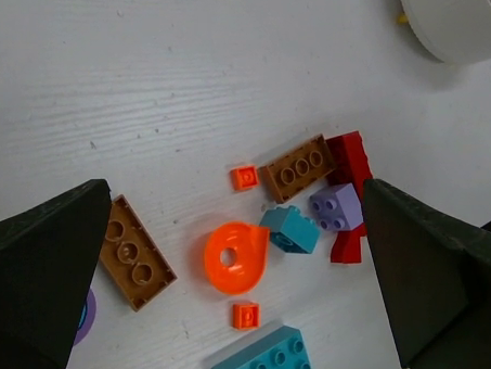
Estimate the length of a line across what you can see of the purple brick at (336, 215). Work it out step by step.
True span ≈ 3.5 cm
Edges: (331, 187), (340, 231)
Span in pixels = √((340 - 331)² + (231 - 187)²) = 45 px
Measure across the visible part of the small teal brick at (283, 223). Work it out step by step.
True span ≈ 4.5 cm
Edges: (266, 210), (314, 249)
Span in pixels = √((314 - 266)² + (249 - 210)²) = 62 px
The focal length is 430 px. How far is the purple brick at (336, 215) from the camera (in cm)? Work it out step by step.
Depth = focal length · true span / span in pixels = 430 · 3.5 / 45 = 33.4 cm
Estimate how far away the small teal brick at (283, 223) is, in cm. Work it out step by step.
Depth = focal length · true span / span in pixels = 430 · 4.5 / 62 = 31.2 cm
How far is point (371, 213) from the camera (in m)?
0.140
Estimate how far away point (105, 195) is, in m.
0.150
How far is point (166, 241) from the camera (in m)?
0.280
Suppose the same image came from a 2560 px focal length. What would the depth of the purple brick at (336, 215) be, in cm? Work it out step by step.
Depth = focal length · true span / span in pixels = 2560 · 3.5 / 45 = 199.1 cm
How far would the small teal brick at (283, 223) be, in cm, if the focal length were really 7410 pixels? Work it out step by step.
Depth = focal length · true span / span in pixels = 7410 · 4.5 / 62 = 537.8 cm
